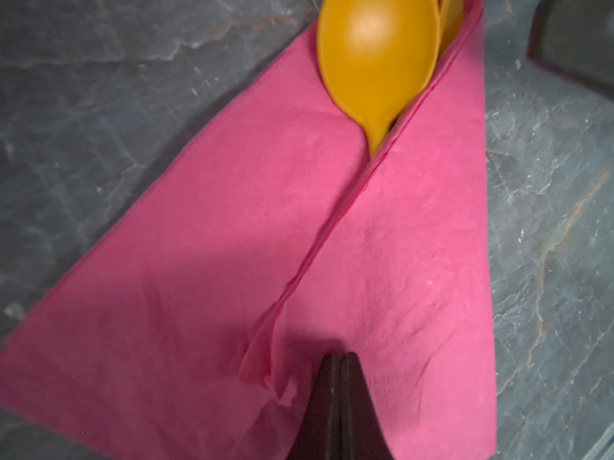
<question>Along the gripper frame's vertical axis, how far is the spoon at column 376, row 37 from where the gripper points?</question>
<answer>up: 100 mm</answer>
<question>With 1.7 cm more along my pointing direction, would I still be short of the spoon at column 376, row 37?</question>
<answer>yes</answer>
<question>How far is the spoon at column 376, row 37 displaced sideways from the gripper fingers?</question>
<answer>right: 13 mm</answer>
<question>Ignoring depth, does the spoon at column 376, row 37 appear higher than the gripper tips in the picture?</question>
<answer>yes</answer>
